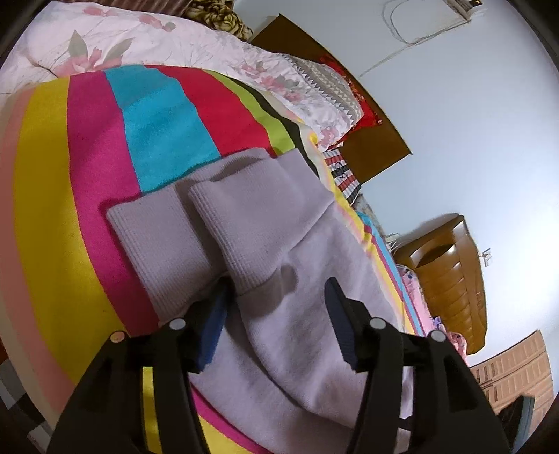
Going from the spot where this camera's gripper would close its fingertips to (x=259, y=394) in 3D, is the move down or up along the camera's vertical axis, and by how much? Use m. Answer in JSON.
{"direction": "down", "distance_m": 0.057}

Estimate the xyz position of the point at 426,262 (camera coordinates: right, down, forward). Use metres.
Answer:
(1.124, 0.245, 1.347)

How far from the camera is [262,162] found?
0.153 metres

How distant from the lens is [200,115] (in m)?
0.147

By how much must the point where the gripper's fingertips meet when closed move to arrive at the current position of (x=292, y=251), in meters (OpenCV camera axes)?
(0.010, -0.021, 0.009)

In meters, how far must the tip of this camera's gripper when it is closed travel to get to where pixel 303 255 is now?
0.029

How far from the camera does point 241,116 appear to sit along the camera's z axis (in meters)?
0.177

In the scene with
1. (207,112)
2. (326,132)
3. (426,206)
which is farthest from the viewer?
(426,206)

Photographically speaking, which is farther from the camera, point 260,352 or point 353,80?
point 353,80

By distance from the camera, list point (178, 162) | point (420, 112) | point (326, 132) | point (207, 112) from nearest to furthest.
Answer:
point (178, 162) < point (207, 112) < point (326, 132) < point (420, 112)

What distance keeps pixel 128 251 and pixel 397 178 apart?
161.8cm

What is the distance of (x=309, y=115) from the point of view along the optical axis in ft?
2.755

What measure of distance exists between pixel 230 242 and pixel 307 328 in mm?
72

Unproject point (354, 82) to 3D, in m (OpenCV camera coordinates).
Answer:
(0.523, -1.013, 1.160)

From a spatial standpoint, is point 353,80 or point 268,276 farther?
point 353,80

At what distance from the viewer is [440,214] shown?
4.267 ft

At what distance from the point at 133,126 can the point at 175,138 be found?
1.31 inches

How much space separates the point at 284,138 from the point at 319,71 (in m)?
1.090

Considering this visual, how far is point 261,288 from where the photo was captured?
11.0 centimetres

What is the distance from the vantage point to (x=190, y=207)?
114mm

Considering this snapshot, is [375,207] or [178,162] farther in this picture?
[375,207]

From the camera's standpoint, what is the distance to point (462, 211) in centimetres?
120.7

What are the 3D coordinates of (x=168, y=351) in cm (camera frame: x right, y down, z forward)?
(-3.6, 4.0, 5.7)

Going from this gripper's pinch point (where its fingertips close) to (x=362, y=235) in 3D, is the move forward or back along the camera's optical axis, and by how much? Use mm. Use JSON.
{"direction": "forward", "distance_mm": 204}

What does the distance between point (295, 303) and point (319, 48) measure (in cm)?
169.1

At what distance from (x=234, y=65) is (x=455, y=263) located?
1930 millimetres

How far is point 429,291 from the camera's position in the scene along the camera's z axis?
1.396 m
